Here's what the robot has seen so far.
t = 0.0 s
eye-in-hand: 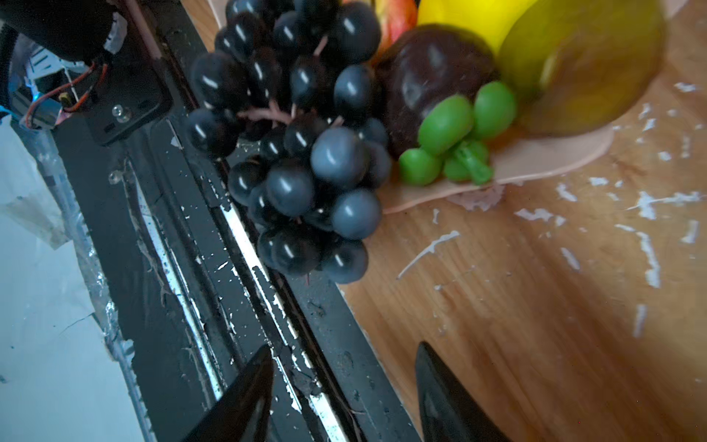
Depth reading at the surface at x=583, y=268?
The depth is 16 centimetres.
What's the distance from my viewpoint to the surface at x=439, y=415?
Roughly 8 centimetres from the viewpoint.
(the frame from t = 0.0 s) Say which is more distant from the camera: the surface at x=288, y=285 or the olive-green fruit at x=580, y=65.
That's the surface at x=288, y=285.
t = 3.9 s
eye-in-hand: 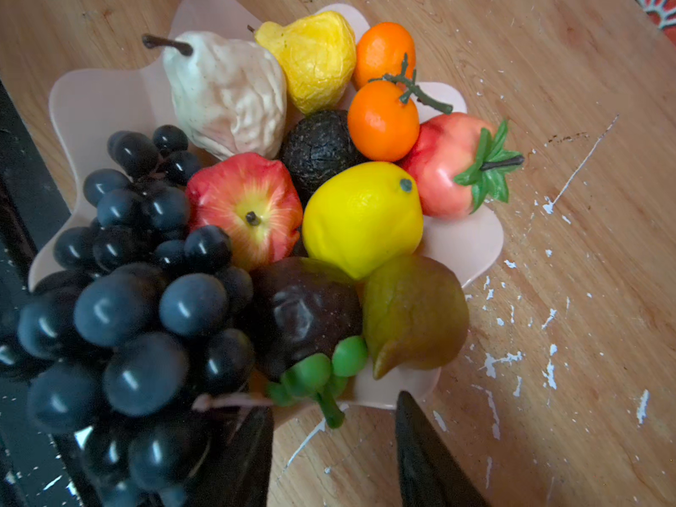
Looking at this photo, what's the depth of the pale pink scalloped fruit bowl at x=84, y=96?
15 centimetres from the camera.
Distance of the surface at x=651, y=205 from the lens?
31 centimetres.
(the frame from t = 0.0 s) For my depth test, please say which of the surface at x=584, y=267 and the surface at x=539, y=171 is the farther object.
The surface at x=584, y=267 lies farther out.
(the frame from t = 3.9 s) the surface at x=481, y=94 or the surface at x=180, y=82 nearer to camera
The surface at x=180, y=82, I think.
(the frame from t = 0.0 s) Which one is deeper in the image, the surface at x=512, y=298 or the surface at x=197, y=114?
That's the surface at x=512, y=298.
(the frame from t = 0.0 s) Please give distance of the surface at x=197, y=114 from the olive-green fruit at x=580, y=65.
The distance is about 13 centimetres.
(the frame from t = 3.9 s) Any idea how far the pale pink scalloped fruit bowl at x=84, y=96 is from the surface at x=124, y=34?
Estimated: 13 centimetres.
